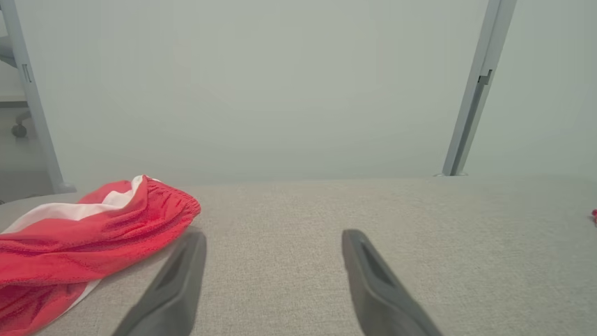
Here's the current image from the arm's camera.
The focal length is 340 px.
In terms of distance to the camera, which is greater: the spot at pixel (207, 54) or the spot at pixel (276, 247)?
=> spot at pixel (207, 54)
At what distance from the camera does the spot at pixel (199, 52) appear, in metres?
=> 0.736
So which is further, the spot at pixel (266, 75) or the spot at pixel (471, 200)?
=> spot at pixel (266, 75)
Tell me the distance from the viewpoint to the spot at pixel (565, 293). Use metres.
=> 0.318
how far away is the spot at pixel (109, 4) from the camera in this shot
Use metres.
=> 0.673
